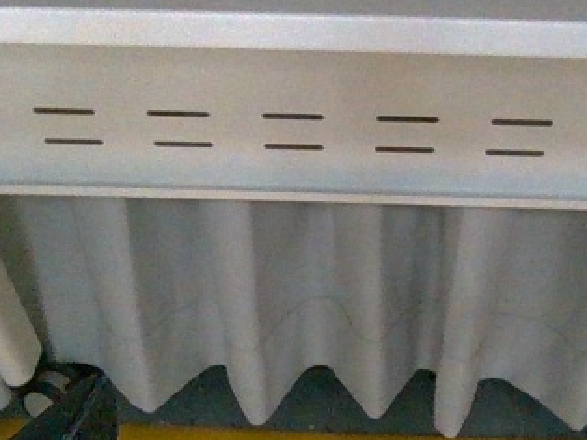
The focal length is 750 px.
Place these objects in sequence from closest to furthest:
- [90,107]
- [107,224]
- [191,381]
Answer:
[90,107]
[107,224]
[191,381]

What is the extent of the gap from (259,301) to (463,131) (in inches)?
11.00

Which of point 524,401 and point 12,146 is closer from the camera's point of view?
point 12,146

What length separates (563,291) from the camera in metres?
0.760

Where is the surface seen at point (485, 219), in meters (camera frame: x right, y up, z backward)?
(0.178, 0.001, -0.679)

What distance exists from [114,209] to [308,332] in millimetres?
249

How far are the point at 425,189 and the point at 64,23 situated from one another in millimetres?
328

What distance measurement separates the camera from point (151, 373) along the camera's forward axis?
32.11 inches

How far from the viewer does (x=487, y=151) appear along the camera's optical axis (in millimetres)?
589

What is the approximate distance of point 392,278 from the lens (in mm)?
743

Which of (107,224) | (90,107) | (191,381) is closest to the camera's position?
(90,107)

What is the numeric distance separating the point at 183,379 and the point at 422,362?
0.887 feet

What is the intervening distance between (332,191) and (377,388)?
0.936ft

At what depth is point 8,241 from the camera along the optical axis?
2.515 ft

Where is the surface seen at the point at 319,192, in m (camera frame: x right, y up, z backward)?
(0.022, 0.022, -0.614)

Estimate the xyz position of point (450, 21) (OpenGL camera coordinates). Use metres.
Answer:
(0.080, 0.102, -0.377)

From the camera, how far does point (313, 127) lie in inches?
22.93

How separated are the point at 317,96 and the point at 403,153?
85mm

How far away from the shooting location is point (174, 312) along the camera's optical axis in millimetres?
811

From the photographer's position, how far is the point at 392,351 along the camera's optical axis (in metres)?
0.785

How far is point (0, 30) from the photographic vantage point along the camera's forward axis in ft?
1.278
